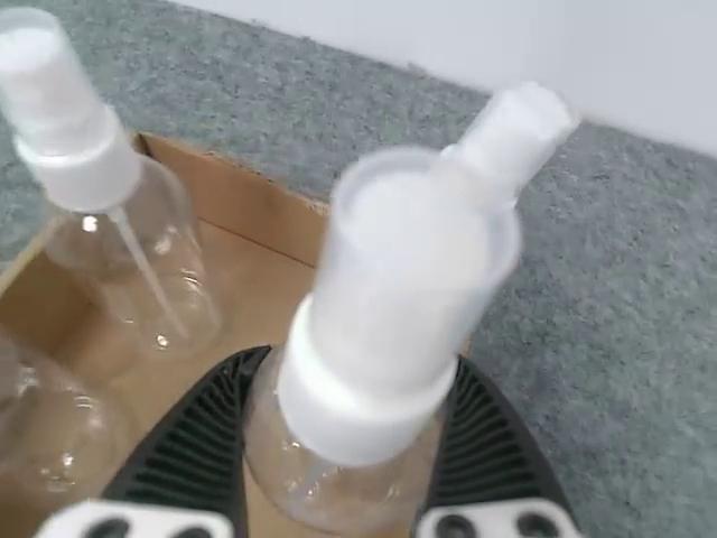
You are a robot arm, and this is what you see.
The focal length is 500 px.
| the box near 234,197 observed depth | 29.1 centimeters |
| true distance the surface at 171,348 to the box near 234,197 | 9.0 centimeters |
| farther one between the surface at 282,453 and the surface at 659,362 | The surface at 659,362 |
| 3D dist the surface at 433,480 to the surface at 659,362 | 25.6 centimeters |
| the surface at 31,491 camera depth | 22.1 centimeters |
